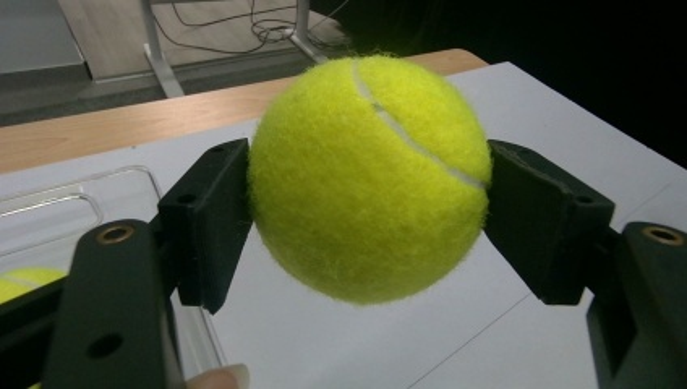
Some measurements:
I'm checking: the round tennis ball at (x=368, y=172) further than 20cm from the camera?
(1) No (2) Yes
(1)
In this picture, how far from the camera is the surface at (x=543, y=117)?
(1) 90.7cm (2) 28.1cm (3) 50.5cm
(3)
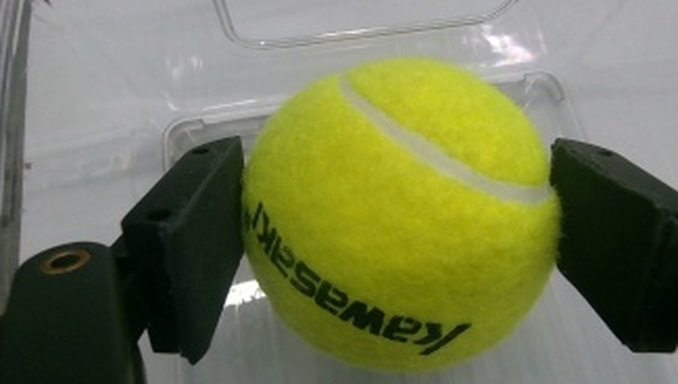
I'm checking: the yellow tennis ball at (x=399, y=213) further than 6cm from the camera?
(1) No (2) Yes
(2)
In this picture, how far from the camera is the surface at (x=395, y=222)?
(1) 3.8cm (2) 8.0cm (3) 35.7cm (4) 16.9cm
(2)
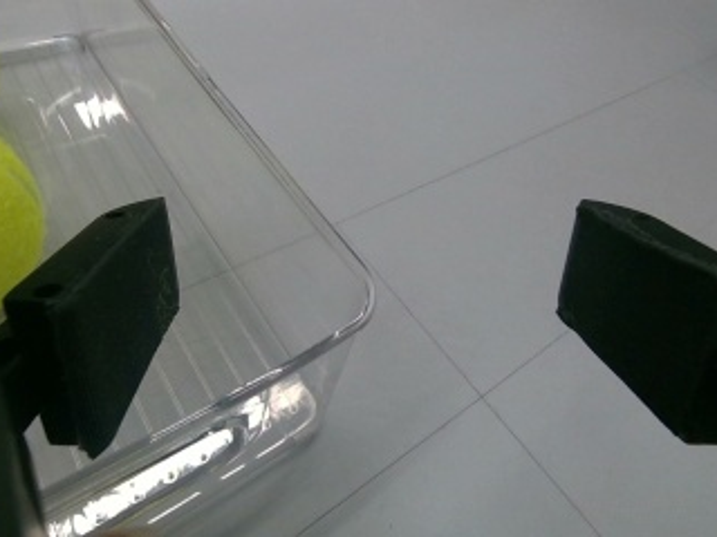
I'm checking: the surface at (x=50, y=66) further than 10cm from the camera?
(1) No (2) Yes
(2)
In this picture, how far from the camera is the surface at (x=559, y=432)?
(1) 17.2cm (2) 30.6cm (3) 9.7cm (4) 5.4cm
(1)
